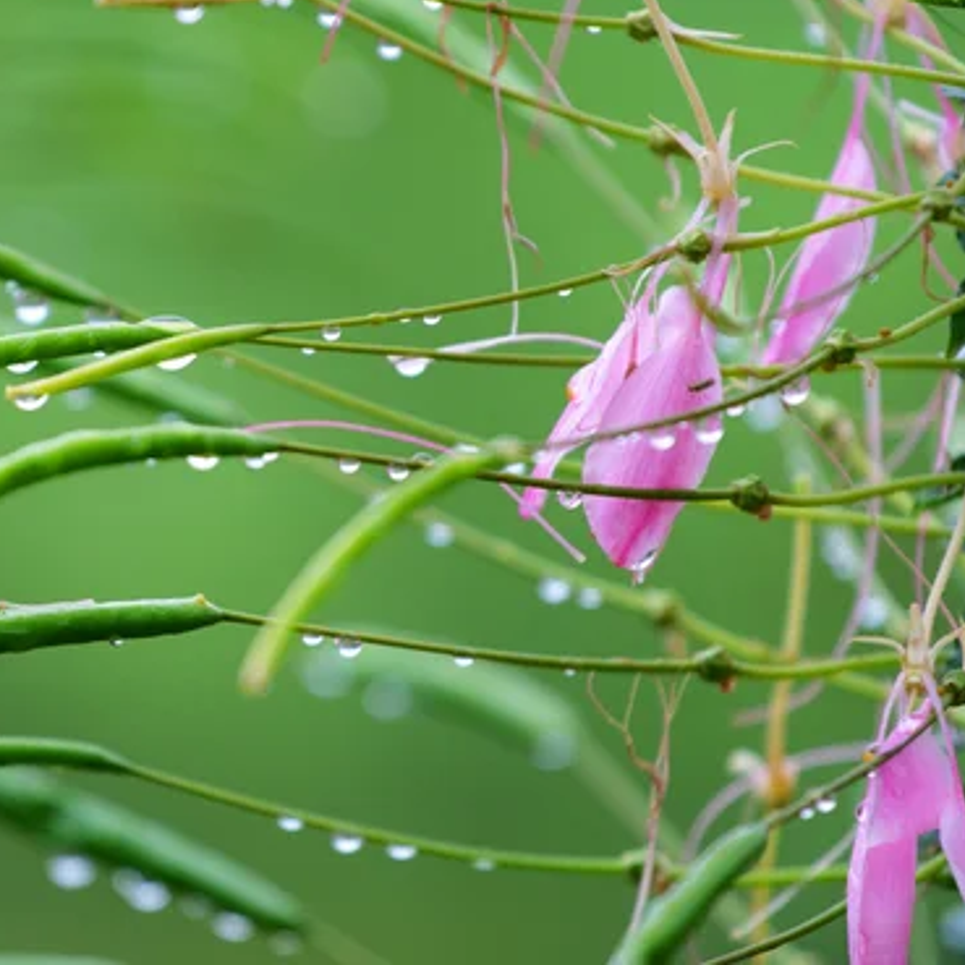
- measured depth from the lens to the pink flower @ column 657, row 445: 0.257m
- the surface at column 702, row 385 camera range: 0.254m
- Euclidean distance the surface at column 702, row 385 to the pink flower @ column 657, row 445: 0.007m
